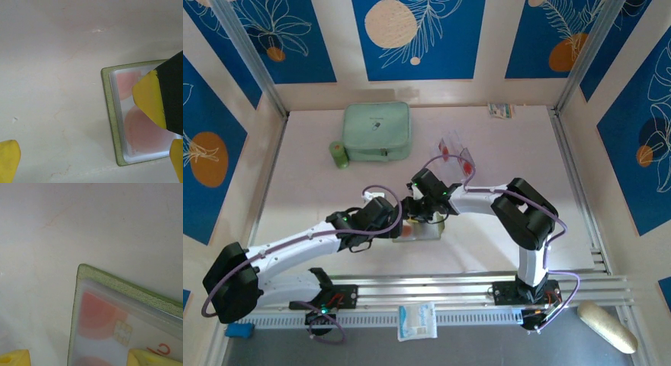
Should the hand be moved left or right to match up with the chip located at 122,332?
right

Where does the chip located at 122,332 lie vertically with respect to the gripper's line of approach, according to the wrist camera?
up 0.4 inches

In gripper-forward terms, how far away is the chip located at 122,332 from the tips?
0.2 inches

